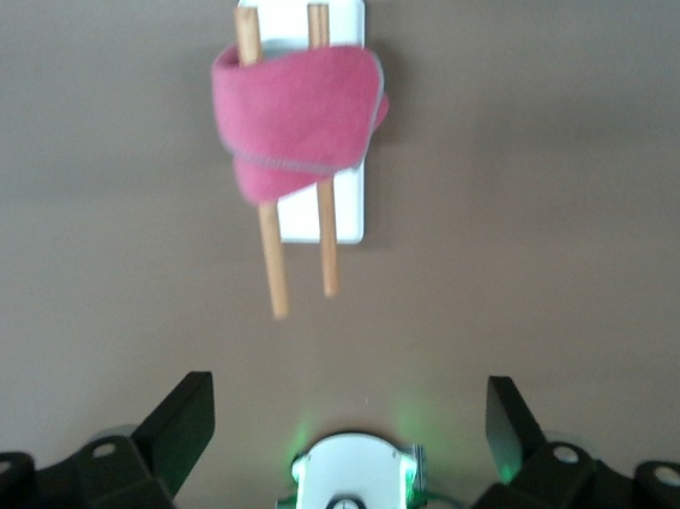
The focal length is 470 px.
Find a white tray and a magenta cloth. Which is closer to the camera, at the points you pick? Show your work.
White tray: pixel (282, 8), depth ≈ 39.2 cm
Magenta cloth: pixel (298, 114), depth ≈ 31.1 cm
Comparison: 31.1 < 39.2
Closer: magenta cloth
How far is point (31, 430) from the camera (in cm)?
66.4
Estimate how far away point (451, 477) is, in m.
0.720
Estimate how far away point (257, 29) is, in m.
0.291
